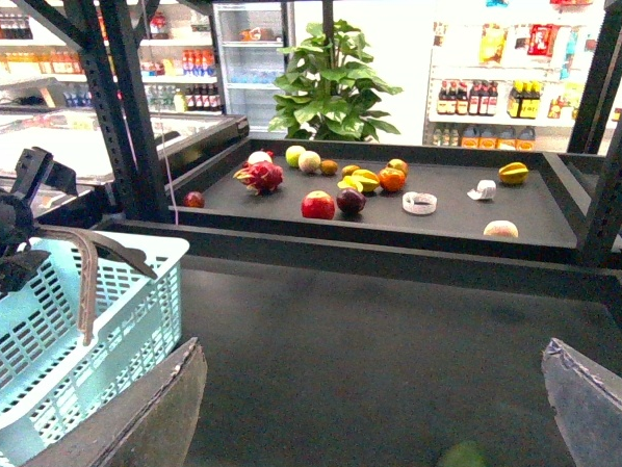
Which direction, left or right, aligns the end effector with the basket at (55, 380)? left
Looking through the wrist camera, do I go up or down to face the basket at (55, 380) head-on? down
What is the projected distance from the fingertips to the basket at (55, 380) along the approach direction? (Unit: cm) 22.1 centimetres
